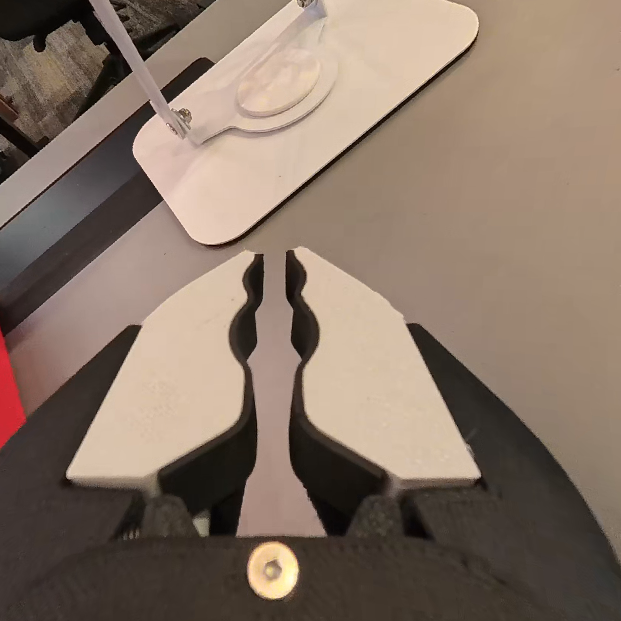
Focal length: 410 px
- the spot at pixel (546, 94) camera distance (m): 0.219
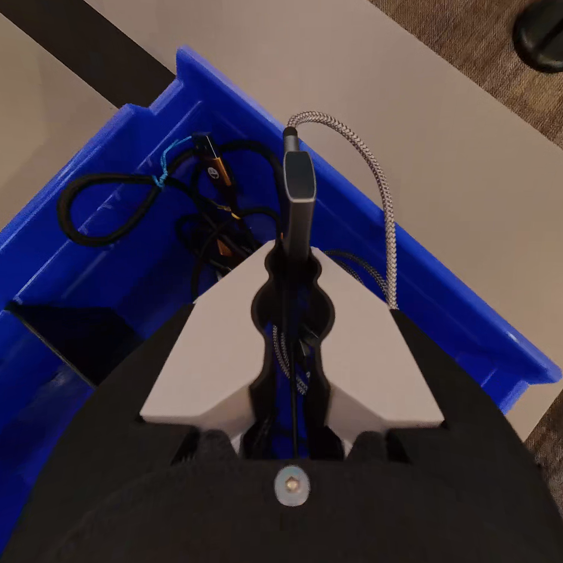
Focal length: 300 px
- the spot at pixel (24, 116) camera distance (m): 0.234
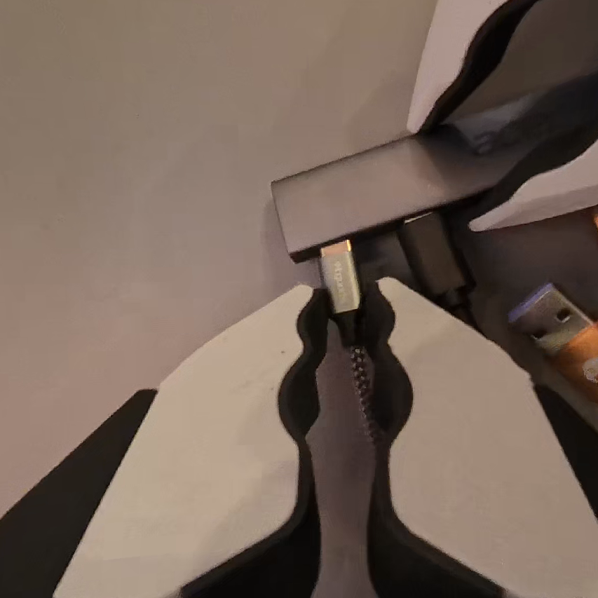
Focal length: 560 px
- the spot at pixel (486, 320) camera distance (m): 0.145
